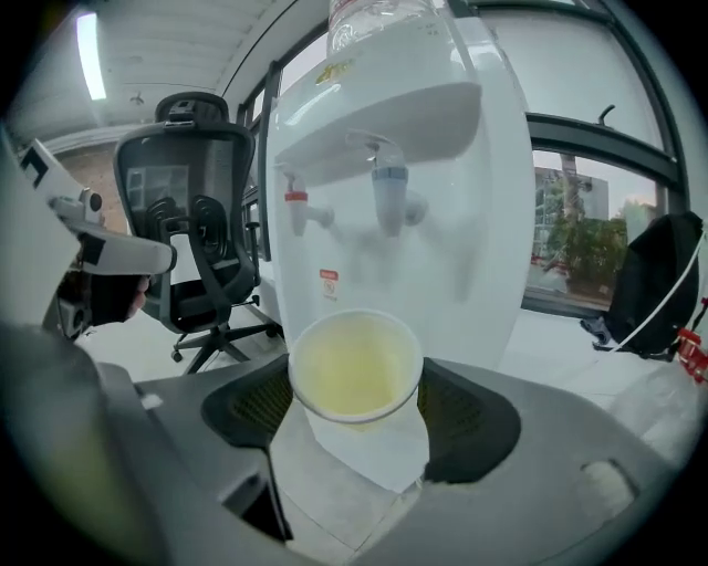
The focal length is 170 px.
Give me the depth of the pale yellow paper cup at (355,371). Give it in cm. about 9.5 centimetres
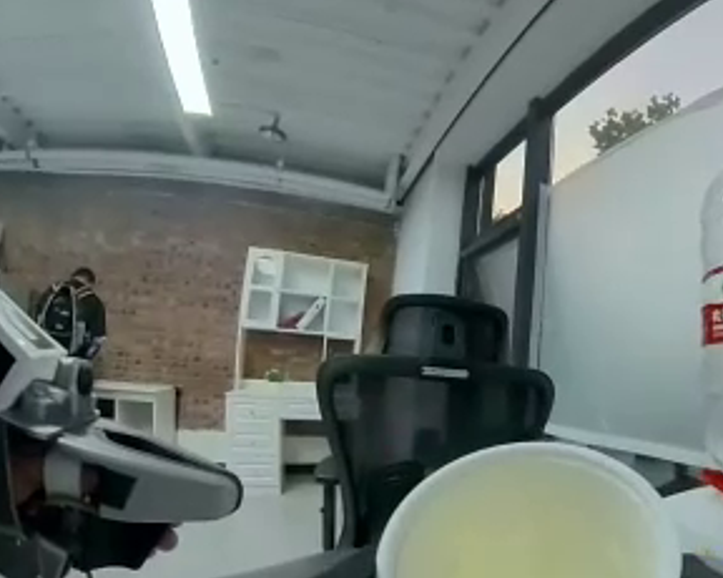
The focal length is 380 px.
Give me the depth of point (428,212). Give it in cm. about 268.2 centimetres
